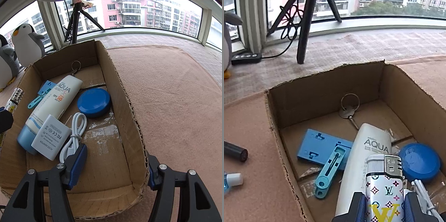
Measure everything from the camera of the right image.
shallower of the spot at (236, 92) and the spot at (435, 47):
spot at (236, 92)
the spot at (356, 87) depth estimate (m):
0.276
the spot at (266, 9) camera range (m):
0.417
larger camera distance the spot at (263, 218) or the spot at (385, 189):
spot at (263, 218)
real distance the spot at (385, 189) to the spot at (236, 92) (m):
0.308
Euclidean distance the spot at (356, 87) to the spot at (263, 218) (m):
0.194
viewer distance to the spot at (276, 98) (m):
0.234
